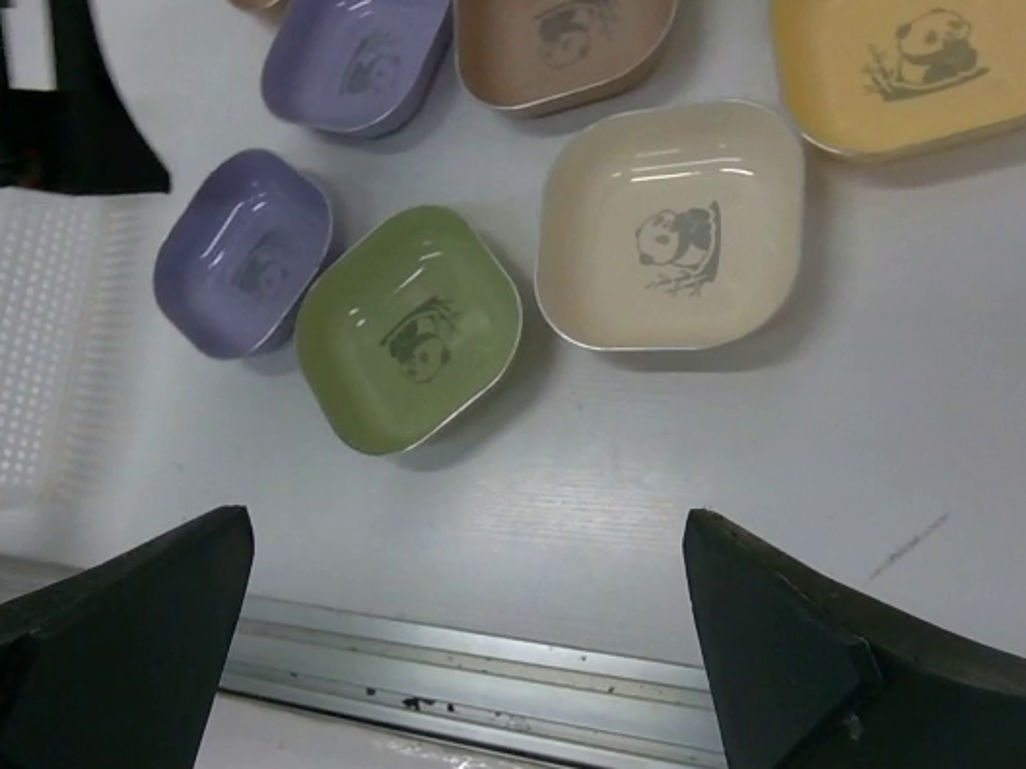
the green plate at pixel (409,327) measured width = 14 centimeters.
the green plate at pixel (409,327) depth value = 50 centimeters.
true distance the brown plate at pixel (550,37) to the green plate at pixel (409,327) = 22 centimeters.
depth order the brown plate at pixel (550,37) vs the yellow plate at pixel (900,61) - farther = The brown plate.
